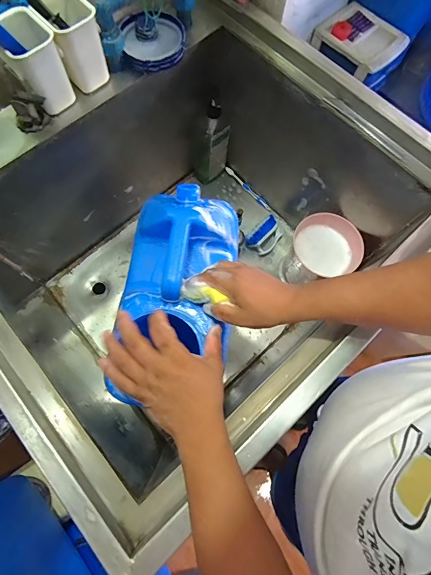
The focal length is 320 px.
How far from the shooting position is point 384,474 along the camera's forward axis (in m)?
0.26

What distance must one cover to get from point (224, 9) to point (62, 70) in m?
0.34

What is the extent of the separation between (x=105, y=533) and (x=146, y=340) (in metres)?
0.20

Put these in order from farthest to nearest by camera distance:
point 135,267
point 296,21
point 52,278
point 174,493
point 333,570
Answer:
point 52,278, point 296,21, point 135,267, point 174,493, point 333,570

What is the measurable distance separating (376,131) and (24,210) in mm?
640

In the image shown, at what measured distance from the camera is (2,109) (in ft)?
1.70

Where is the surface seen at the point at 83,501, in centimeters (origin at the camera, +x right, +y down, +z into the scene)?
(-14.6, 23.1, 35.7)

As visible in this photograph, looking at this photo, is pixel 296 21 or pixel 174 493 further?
pixel 296 21

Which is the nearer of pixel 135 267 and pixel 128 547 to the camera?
pixel 128 547

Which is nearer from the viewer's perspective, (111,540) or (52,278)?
(111,540)

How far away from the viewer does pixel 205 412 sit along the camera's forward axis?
342 mm

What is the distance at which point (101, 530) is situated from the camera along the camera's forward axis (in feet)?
1.14

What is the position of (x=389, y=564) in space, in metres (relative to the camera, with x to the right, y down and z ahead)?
(0.116, 0.186, 0.233)

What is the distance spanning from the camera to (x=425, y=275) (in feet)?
1.09

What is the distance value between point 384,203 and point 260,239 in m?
0.31

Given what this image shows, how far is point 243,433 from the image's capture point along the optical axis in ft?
1.32

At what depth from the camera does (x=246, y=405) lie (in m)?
0.42

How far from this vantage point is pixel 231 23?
1.961 feet

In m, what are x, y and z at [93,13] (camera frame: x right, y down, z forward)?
(-0.179, -0.399, 0.443)

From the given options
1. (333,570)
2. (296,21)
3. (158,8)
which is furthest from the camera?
(296,21)

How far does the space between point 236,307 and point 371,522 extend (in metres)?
0.23

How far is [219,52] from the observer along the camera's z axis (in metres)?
0.61

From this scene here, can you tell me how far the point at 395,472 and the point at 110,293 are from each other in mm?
724
